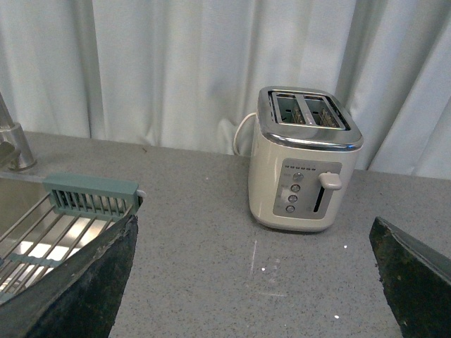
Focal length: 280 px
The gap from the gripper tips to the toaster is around 304mm.
